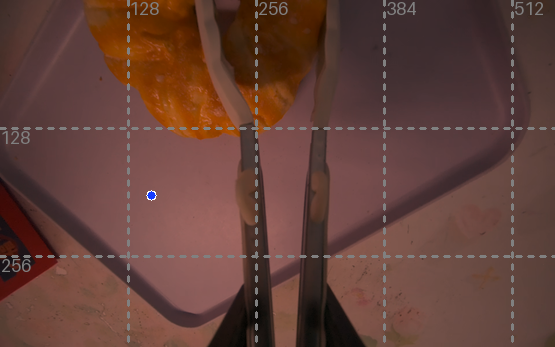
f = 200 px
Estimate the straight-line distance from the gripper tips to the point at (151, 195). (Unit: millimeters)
Roughly 161 millimetres
